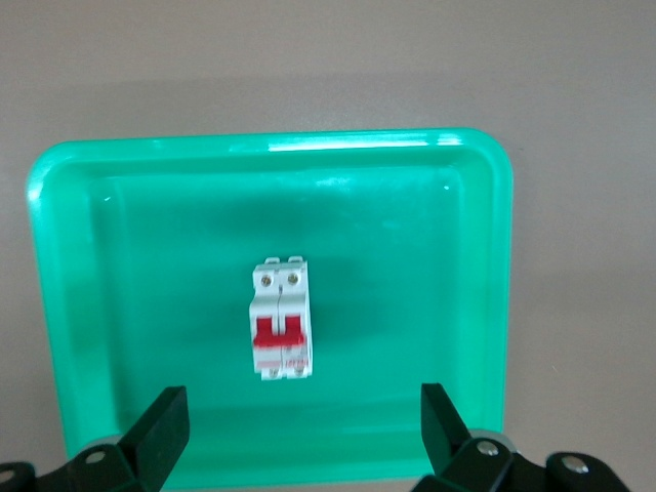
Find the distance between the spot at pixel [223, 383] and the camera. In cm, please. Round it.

32

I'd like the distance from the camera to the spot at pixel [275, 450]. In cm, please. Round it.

32

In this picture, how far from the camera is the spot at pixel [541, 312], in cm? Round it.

32

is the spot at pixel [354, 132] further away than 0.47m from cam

No.

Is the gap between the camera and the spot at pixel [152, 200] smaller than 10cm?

No.

